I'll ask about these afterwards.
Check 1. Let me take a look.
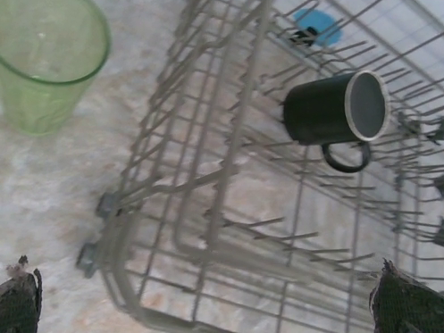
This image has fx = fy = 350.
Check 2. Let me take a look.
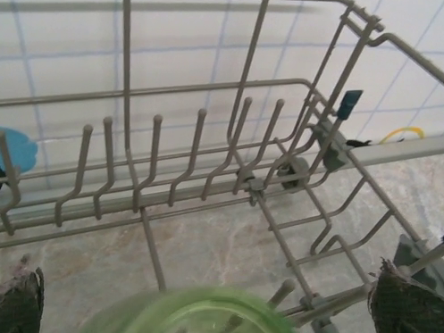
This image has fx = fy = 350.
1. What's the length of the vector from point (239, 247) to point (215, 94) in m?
About 0.128 m.
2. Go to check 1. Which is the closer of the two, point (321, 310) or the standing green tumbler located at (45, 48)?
The standing green tumbler located at (45, 48).
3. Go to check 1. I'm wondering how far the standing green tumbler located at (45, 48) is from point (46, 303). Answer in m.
The distance is about 0.223 m.
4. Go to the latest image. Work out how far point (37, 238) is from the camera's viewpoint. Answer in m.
It's 0.250 m away.
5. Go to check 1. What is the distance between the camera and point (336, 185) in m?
I'd estimate 0.533 m.
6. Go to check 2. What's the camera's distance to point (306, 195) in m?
About 0.340 m from the camera.
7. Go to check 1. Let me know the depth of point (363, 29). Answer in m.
Around 0.560 m.
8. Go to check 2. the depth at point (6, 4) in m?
Point (6, 4) sits about 0.198 m away.
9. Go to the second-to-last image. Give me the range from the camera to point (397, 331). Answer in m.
Point (397, 331) sits about 0.086 m away.
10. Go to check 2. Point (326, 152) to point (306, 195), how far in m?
Roughly 0.077 m in a straight line.
